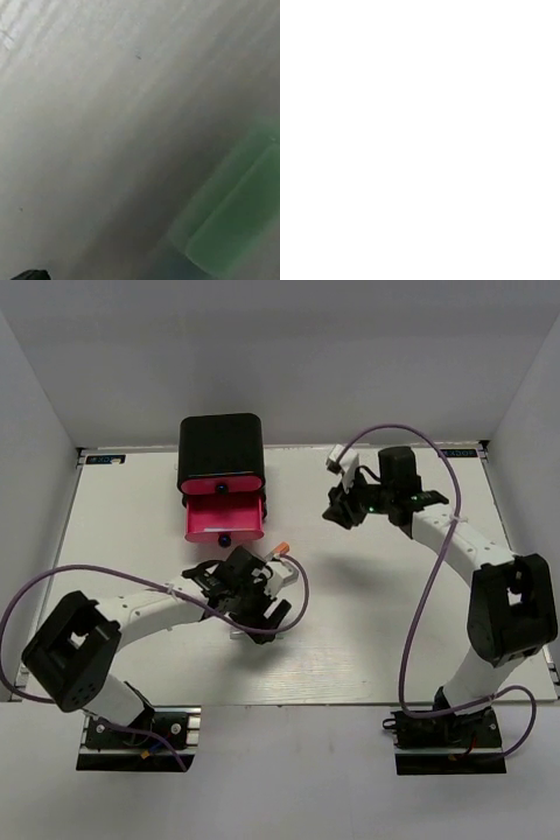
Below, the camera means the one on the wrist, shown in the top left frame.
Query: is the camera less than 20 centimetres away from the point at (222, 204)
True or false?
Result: true
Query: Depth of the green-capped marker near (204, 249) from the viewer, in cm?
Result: roughly 15.6 centimetres
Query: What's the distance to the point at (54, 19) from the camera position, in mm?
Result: roughly 155 millimetres
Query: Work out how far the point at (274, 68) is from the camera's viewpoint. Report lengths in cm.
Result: roughly 16.0 centimetres
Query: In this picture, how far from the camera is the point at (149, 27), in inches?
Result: roughly 6.2 inches
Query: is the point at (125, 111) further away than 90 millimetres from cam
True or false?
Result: true
